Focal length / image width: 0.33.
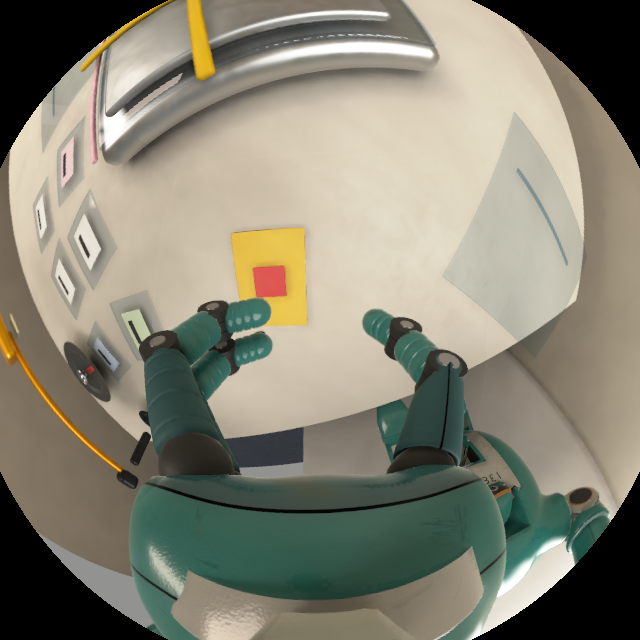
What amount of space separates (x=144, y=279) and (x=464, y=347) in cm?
55.7

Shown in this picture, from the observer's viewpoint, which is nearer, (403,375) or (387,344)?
(387,344)

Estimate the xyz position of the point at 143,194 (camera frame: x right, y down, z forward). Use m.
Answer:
(-0.244, -0.174, 0.186)

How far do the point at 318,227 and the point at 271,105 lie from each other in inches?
6.76

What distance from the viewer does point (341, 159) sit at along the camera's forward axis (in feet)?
0.637

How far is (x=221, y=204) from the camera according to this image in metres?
0.211

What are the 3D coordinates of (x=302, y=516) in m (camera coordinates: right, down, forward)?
(-0.003, 0.028, 0.021)

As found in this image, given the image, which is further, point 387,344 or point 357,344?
point 357,344

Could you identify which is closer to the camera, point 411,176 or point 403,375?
point 411,176

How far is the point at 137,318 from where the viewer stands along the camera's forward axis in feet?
0.874

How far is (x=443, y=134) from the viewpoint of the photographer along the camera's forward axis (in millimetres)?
169

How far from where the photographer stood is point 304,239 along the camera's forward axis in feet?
0.778

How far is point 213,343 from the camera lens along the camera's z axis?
0.286 feet

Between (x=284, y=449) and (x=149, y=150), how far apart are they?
2.140 metres

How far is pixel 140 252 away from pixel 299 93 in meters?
0.302

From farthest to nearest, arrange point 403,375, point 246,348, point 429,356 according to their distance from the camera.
1. point 403,375
2. point 246,348
3. point 429,356

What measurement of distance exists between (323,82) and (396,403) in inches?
29.49

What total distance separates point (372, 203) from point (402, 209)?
0.129 feet

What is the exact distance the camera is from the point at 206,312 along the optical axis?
0.286 ft

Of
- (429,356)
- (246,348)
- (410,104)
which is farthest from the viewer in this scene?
(410,104)

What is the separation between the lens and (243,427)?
1.356ft

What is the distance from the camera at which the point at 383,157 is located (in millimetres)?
192

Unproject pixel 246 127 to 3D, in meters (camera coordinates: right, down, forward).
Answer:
(-0.086, -0.224, 0.166)
